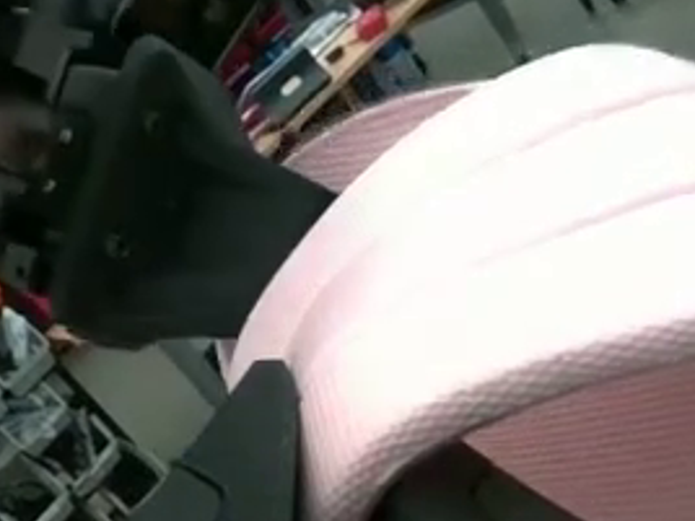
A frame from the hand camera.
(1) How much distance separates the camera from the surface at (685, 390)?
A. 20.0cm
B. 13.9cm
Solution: B. 13.9cm
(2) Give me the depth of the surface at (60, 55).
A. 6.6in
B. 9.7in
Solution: A. 6.6in
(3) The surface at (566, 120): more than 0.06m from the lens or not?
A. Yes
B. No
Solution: A. Yes
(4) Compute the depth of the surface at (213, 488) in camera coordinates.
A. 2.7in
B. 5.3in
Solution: A. 2.7in
